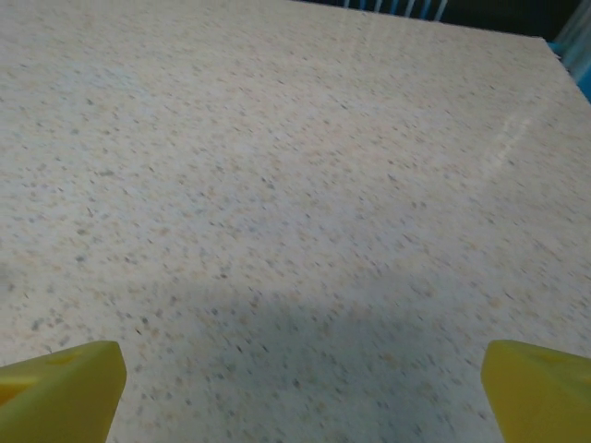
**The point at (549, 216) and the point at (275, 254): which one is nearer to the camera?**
the point at (275, 254)

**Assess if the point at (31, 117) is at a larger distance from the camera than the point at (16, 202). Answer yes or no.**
yes

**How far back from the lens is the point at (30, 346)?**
16.0 cm

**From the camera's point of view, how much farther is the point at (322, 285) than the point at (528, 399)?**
11.8 cm

